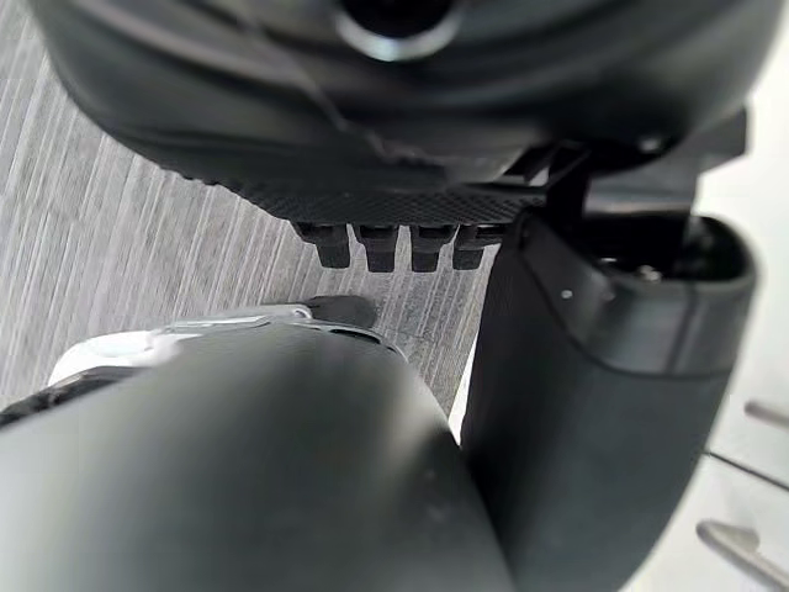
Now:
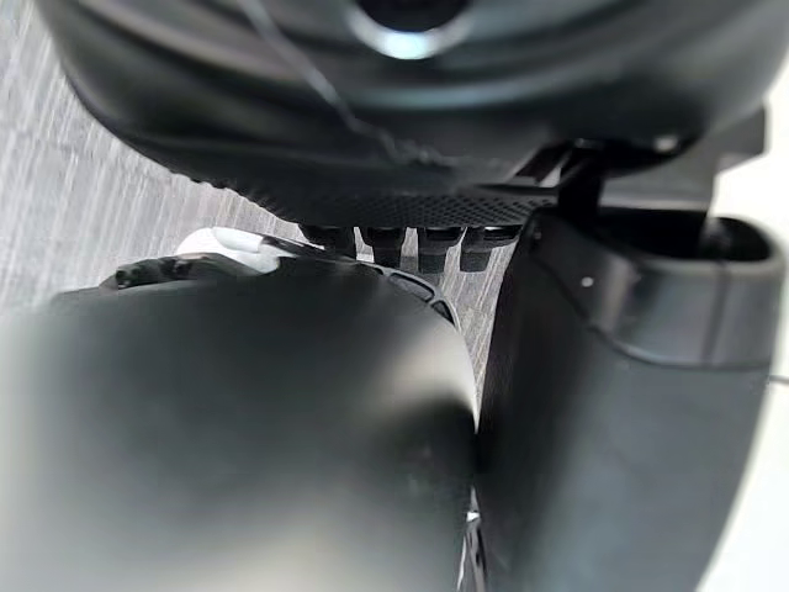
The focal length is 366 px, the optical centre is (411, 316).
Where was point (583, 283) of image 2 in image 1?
on the gripper
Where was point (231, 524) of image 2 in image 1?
out of view
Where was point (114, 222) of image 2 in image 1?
[22, 267]
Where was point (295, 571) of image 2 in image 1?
out of view
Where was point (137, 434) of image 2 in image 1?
out of view
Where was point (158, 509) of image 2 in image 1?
out of view
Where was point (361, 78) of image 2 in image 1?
moved
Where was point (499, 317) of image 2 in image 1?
on the gripper
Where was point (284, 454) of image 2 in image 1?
out of view
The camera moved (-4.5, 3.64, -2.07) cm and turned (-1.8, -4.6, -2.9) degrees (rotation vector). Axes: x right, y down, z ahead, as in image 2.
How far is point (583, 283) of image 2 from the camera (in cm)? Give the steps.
In image 1: it moves with the camera, so can't triangulate
Depth ≈ 4.5 cm
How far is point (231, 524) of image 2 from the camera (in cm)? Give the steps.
In image 1: out of view, so can't triangulate
Depth ≈ 4.8 cm
